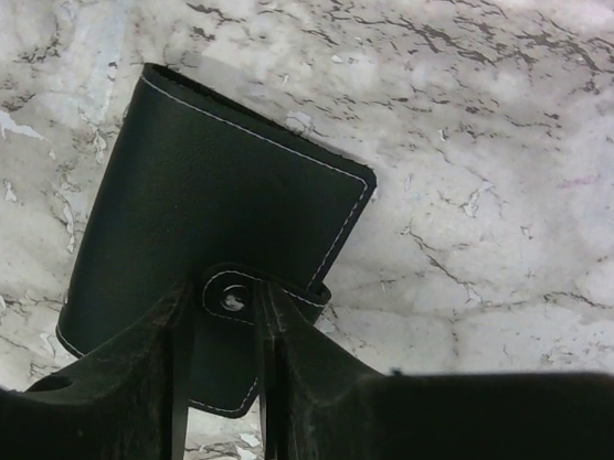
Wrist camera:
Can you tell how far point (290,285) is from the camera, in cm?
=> 14.8 cm
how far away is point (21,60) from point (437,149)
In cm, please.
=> 13.5 cm
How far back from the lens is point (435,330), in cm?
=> 17.2 cm
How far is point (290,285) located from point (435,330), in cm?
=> 5.8 cm
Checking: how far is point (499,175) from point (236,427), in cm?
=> 14.1 cm
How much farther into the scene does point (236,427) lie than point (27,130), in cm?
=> 4.5 cm
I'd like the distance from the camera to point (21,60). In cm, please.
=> 14.5 cm
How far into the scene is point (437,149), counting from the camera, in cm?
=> 14.8 cm
